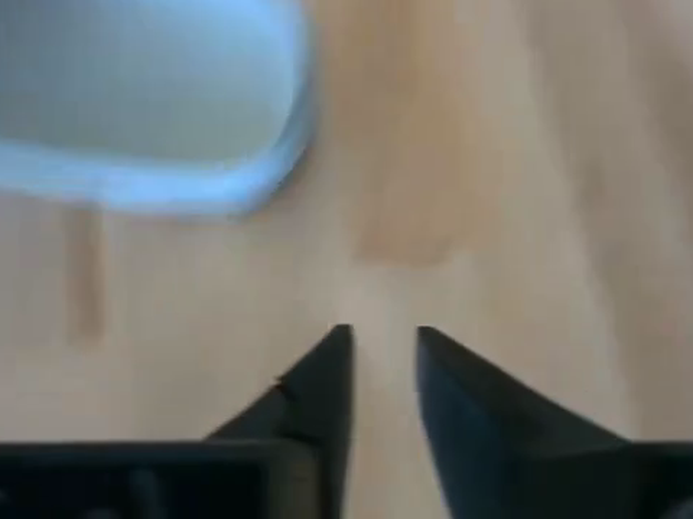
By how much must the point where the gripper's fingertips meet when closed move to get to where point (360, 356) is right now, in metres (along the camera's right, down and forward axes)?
(-0.005, 0.012, 0.047)

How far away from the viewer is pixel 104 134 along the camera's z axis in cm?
16.2

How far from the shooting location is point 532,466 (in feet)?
0.172

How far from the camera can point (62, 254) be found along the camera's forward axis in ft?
0.500

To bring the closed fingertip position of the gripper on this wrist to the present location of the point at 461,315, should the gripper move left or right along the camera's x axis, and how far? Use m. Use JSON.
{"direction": "right", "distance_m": 0.031}

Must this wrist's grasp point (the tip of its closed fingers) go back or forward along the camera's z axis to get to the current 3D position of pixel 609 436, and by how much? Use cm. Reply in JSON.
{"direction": "back", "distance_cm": 5.1}

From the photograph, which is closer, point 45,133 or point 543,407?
point 543,407

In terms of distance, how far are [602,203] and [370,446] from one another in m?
0.125

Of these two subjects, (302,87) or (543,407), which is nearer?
(543,407)

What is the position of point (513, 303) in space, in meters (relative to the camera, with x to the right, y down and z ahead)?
(0.059, 0.016, 0.167)

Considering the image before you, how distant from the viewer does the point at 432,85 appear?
0.594 feet

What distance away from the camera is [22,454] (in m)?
0.034

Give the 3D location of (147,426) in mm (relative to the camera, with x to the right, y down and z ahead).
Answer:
(-63, 53, 146)

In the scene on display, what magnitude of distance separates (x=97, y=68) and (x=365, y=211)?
110mm

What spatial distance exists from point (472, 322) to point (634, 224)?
0.252 feet

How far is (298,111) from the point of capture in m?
0.172

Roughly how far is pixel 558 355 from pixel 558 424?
0.374 ft

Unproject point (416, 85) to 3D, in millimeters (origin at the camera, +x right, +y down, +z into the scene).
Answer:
(27, -67, 180)

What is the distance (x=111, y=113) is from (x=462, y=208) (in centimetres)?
13.0

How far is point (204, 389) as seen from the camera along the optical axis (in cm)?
14.9

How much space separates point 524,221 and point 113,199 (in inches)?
5.76

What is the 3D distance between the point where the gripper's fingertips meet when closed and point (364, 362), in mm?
49

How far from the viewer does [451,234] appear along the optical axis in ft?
0.556

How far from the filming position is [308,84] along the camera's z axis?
0.575ft

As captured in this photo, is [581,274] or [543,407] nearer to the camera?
[543,407]
